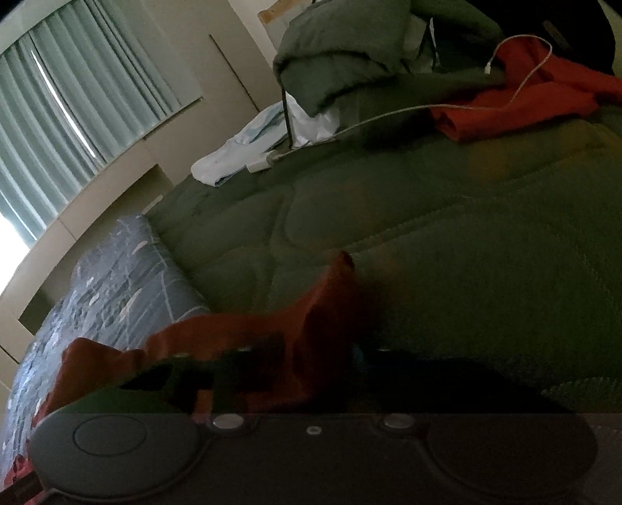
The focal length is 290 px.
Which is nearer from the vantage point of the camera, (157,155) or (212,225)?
(212,225)

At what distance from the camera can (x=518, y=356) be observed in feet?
0.354

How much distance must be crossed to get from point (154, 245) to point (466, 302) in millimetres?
462

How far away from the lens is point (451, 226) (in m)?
0.191

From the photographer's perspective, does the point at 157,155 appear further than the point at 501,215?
Yes

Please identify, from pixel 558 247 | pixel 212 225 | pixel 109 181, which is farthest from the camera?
pixel 109 181

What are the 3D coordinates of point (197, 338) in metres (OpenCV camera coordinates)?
(-0.080, 0.048, 0.182)

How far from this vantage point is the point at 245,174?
603 millimetres

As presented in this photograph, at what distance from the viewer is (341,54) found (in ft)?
1.023

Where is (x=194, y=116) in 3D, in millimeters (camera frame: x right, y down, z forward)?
(-748, -931, 1511)

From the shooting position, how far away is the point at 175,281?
269mm

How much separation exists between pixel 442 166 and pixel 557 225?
0.453ft

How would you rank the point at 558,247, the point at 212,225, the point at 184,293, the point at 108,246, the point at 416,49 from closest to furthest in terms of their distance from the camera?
the point at 558,247 → the point at 184,293 → the point at 416,49 → the point at 212,225 → the point at 108,246

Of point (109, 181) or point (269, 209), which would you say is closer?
point (269, 209)

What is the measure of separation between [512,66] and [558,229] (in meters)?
0.365

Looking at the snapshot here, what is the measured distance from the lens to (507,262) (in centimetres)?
14.7

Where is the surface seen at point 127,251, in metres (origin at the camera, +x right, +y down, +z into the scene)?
(-0.389, -0.032, 0.512)

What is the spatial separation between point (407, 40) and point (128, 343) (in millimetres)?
503

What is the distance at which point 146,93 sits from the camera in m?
1.587

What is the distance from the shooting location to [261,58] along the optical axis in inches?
63.77

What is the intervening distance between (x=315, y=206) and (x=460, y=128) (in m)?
0.182

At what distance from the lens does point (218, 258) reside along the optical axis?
340 mm

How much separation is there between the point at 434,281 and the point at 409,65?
0.319 m
